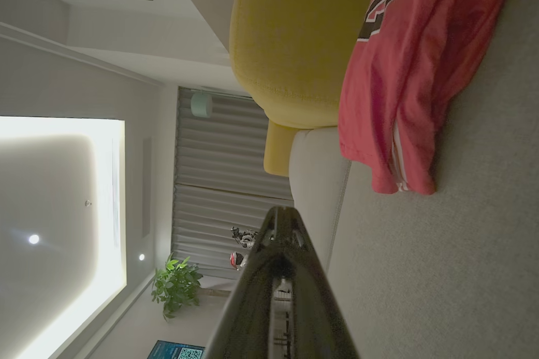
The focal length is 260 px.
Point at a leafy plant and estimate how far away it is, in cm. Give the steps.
Pixel: (175, 279)
Opposite edges: (153, 284), (197, 290)
Span in the image = √((197 − 153)² + (290 − 284)²) = 44 px
Real span ≈ 56.9 cm
Depth = focal length × real span / span in the image = 260 × 56.9 / 44 = 336.2 cm
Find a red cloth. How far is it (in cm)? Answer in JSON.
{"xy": [428, 26], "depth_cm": 17.1}
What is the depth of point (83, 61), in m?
2.19
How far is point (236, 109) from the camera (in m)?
3.68
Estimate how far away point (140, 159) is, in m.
3.46
